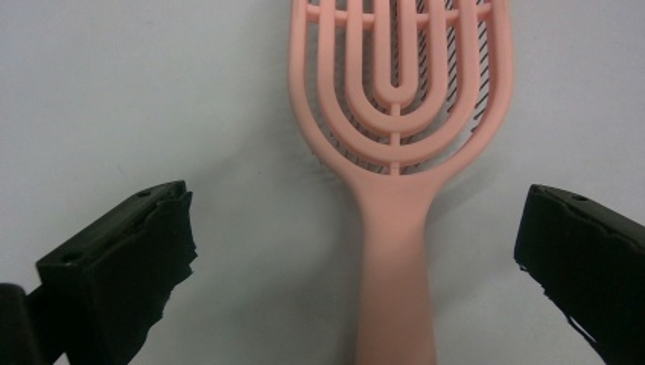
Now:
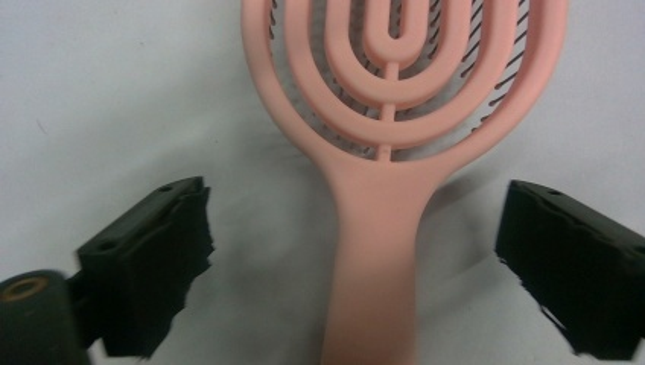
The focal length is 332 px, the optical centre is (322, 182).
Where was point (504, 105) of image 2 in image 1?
[477, 131]
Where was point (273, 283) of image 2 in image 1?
[310, 284]
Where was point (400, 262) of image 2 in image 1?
[413, 250]
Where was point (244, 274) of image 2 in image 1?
[286, 278]
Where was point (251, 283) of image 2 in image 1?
[292, 285]
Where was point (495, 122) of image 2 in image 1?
[473, 142]
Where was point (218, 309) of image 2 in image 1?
[265, 309]
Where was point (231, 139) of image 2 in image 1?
[272, 170]
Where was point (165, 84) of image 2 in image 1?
[218, 131]
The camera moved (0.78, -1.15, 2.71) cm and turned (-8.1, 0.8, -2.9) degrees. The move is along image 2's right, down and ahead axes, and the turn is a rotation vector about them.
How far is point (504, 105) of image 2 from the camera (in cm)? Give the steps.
Match in image 1: (477, 131)
Lens distortion: small
Corrected for the turn = (477, 131) rotated by (8.1, -0.8, 2.9) degrees = (480, 90)
Shift in x = 480 − 504 = -24 px
Pixels from centre = 480 − 322 = 158 px
Depth = (focal length × move right − pixels from centre × move ahead) ÷ shift = (332 × 0.78 − 158 × 2.71) ÷ (-24) = (258.96 − 428.18) ÷ (-24) = -169.22 ÷ (-24) = 7.1 cm
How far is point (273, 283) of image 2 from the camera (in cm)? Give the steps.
Match in image 1: (310, 284)
Lens distortion: small
Corrected for the turn = (310, 284) rotated by (8.1, -0.8, 2.9) degrees = (302, 234)
Shift in y = 234 − 283 = -49 px
Pixels from centre = 234 − 182 = 52 px
Depth = (focal length × move down − pixels from centre × move ahead) ÷ shift = (332 × (-1.15) − 52 × 2.71) ÷ (-49) = (-381.8 − 140.92) ÷ (-49) = -522.72 ÷ (-49) = 10.7 cm
